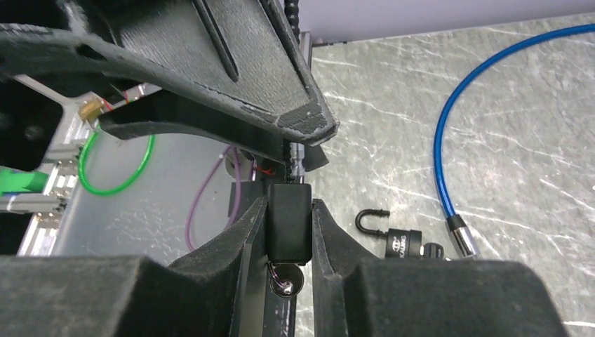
Distance of the spot at (431, 295) from the lens, in centimeters? Leave out the unit.
3.1
In this picture, how far from the camera is the spot at (511, 21), in centimeters? Leave out the unit.
58.6
Give me the range from the camera to the spot at (356, 216). (in centimeters) Leave out the unit.
48.7
What depth would a depth sensor at the camera report for the spot at (278, 168), in centimeters? Leave out the unit.
54.2
From where the camera is, is the spot at (394, 115) the more distant one compared to the spot at (230, 78)?
yes
